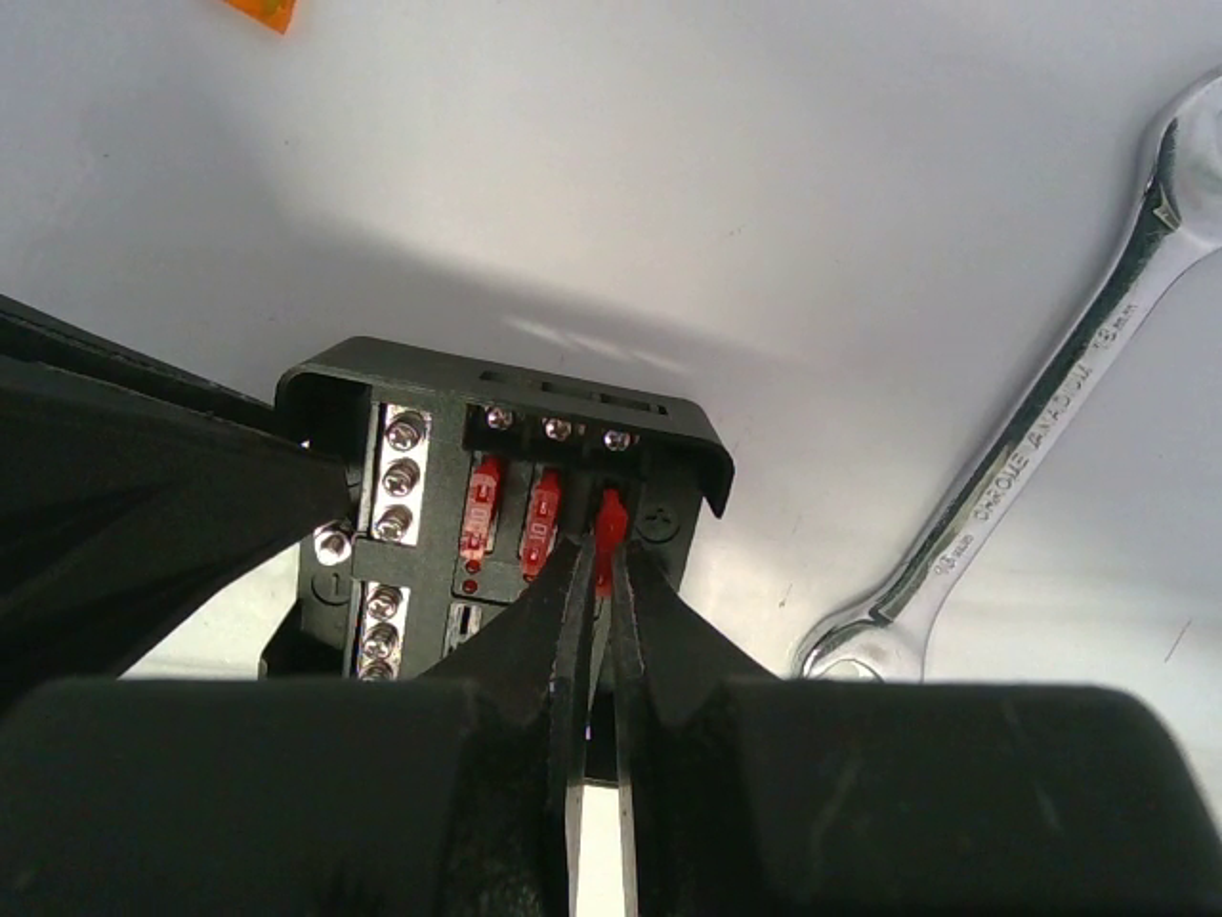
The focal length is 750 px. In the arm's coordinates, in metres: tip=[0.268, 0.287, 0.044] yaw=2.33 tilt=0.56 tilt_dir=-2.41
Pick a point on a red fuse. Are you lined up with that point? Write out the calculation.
Red fuse: at (485, 478)
Where the gripper would land: (591, 496)
Error right in the image ≈ -0.020 m
Error up in the image ≈ 0.015 m
Image right, in the arm's axes = (cos(yaw), sin(yaw)) = (cos(2.33), sin(2.33)) = (-0.688, 0.725)
Image up, in the arm's axes = (-sin(yaw), cos(yaw)) = (-0.725, -0.688)
Move = error right × image right + error up × image up = -0.020 × (-0.688, 0.725) + 0.015 × (-0.725, -0.688) = (0.003, -0.025) m
Target = tip + move = (0.268, 0.287) + (0.003, -0.025) = (0.271, 0.262) m
Distance to move = √(0.003² + (-0.025)²) = 0.025 m
Lined up (within 0.02 m)? 0.025 ≥ 0.02, so no
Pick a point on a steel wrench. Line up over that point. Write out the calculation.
Steel wrench: at (875, 639)
Where the gripper would land: (591, 496)
Error right in the image ≈ 0.071 m
Error up in the image ≈ -0.037 m
Image right, in the arm's axes = (cos(yaw), sin(yaw)) = (cos(2.33), sin(2.33)) = (-0.688, 0.725)
Image up, in the arm's axes = (-sin(yaw), cos(yaw)) = (-0.725, -0.688)
Move = error right × image right + error up × image up = 0.071 × (-0.688, 0.725) + (-0.037) × (-0.725, -0.688) = (-0.022, 0.077) m
Target = tip + move = (0.268, 0.287) + (-0.022, 0.077) = (0.246, 0.364) m
Distance to move = √((-0.022)² + 0.077²) = 0.080 m
Lined up already (within 0.02 m)? 0.080 ≥ 0.02, so no
